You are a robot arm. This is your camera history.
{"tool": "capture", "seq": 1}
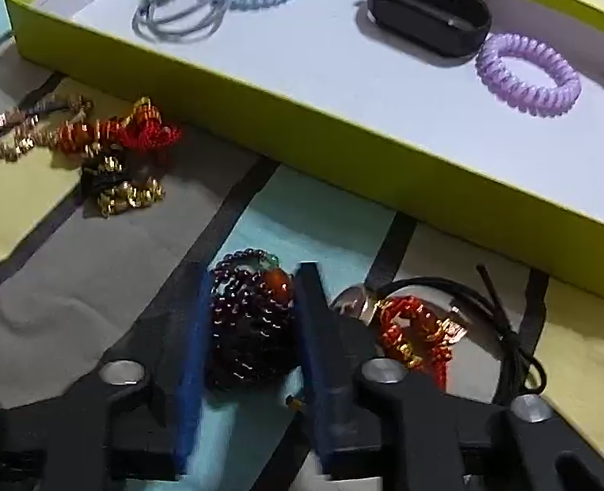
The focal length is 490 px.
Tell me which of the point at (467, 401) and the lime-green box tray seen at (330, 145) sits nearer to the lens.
The point at (467, 401).
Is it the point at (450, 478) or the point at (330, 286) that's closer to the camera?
The point at (450, 478).
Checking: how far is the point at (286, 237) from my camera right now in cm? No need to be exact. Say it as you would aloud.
Fifteen centimetres.
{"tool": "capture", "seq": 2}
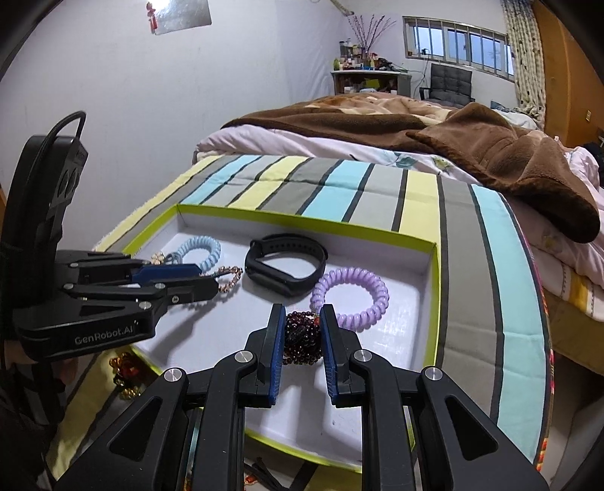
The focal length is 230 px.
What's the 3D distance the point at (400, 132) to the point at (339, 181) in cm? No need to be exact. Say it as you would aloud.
Forty-four centimetres.
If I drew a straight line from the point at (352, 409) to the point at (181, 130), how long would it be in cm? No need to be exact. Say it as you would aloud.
One hundred forty-eight centimetres.
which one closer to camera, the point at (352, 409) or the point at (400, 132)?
The point at (352, 409).
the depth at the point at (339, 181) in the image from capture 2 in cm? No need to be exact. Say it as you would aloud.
Twenty-nine centimetres.
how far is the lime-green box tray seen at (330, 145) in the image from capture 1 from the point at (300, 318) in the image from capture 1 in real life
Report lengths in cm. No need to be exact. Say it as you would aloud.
Seven centimetres.
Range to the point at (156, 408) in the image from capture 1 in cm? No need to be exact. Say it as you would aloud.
Eight centimetres.
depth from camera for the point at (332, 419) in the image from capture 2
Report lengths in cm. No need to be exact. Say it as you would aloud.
Eleven centimetres.
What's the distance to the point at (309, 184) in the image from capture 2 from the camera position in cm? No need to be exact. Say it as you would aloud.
Thirty centimetres.
